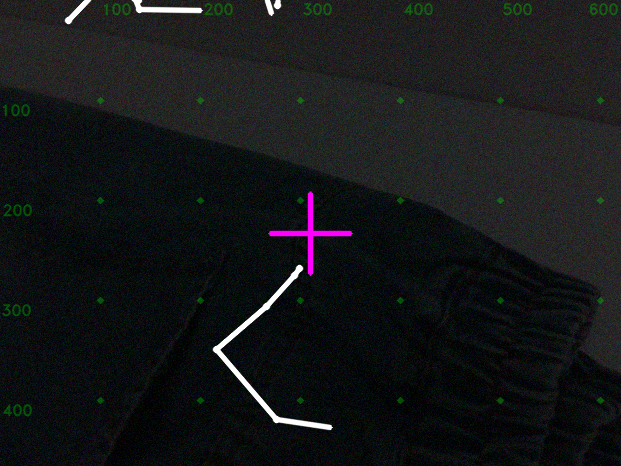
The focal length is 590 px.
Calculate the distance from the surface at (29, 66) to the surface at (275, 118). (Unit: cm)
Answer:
19.3 centimetres
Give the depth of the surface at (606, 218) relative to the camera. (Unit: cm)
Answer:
27.9 centimetres
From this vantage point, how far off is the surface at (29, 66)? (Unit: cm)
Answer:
41.5 centimetres
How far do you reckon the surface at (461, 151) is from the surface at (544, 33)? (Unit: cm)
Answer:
6.9 centimetres
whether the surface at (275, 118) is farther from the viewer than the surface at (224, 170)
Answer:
yes
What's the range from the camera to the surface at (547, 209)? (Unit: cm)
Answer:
28.7 centimetres
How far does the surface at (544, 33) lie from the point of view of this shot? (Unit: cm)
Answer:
29.1 centimetres
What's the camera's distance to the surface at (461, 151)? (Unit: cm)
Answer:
31.7 centimetres
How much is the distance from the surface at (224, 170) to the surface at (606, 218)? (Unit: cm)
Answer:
18.8 centimetres
